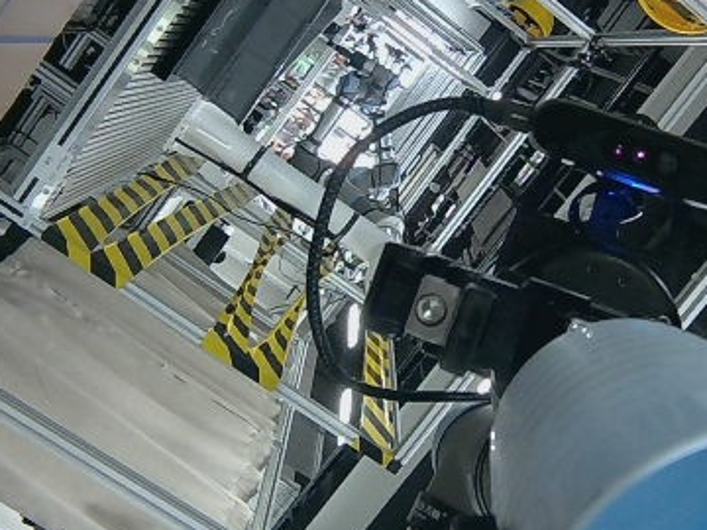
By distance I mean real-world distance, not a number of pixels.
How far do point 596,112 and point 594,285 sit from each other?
6.9cm

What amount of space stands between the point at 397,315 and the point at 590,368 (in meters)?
0.11

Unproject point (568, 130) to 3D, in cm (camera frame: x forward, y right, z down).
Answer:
(33.3, 8.0, -5.0)

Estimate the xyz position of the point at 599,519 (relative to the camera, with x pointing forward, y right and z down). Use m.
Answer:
(0.192, 0.053, 0.054)

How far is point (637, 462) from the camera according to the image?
0.390 feet

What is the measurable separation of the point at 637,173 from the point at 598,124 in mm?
24

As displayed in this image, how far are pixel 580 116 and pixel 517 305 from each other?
92 mm

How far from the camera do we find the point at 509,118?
377 mm

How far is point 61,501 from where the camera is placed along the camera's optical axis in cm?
230.7

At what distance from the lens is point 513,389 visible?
187 mm

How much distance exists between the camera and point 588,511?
4.66 inches

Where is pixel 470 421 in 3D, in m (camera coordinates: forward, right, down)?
(0.560, 0.072, 0.096)

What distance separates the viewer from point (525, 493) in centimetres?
14.4

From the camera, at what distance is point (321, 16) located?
221.4 centimetres

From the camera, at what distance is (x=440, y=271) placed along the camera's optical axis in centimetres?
28.5

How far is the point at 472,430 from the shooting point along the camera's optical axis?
554 mm
